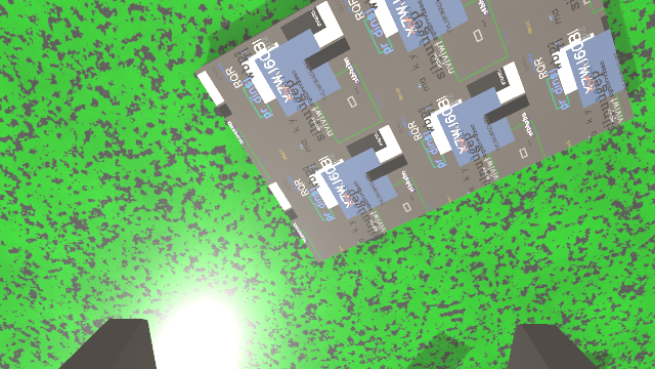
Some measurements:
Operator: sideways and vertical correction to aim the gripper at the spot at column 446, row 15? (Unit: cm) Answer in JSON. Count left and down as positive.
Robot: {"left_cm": -6.9, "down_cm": -4.4}
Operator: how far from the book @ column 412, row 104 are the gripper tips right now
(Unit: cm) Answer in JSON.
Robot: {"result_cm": 24.0}
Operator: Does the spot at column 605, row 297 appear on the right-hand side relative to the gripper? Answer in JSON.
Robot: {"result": true}
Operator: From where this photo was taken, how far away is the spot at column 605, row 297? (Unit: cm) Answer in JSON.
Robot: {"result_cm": 39.0}
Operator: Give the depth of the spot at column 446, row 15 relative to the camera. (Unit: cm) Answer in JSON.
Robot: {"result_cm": 28.3}
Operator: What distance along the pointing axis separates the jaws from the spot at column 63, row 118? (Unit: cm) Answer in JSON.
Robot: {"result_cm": 24.6}
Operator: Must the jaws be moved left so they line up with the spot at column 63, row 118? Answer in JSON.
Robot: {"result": true}
